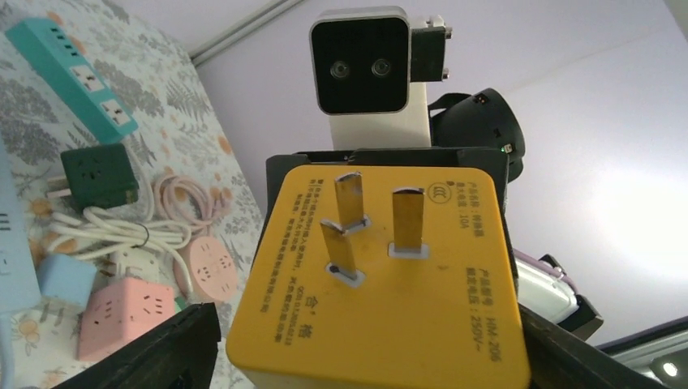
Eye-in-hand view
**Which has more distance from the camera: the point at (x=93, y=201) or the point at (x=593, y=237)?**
The point at (x=593, y=237), I'd say.

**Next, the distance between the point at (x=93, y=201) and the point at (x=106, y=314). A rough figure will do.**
I'd say 0.12 metres.

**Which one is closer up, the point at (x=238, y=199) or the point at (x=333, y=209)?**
The point at (x=333, y=209) is closer to the camera.

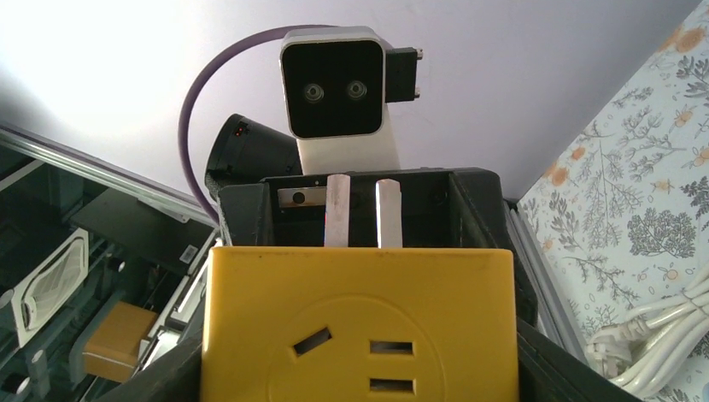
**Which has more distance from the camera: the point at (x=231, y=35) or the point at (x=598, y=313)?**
The point at (x=231, y=35), I'd say.

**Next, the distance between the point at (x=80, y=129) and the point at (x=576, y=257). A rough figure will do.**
I'd say 0.82 metres.

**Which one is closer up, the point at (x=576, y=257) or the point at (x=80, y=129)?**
The point at (x=576, y=257) is closer to the camera.

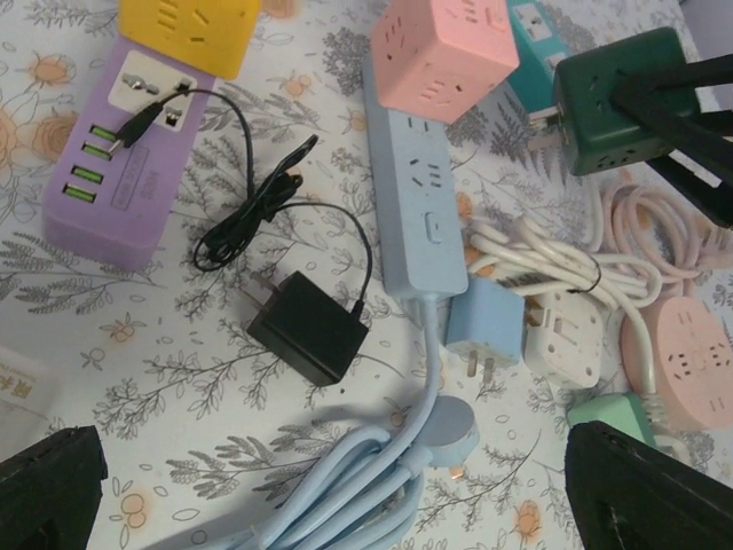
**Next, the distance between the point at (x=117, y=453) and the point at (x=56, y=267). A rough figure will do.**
I'd say 0.09 metres.

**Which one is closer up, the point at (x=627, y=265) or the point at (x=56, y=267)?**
The point at (x=56, y=267) is closer to the camera.

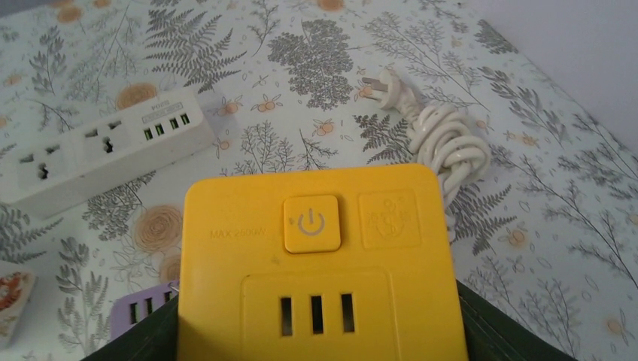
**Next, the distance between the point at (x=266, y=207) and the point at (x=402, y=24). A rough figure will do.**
I'd say 0.35 metres.

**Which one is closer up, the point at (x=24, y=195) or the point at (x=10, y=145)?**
The point at (x=24, y=195) is closer to the camera.

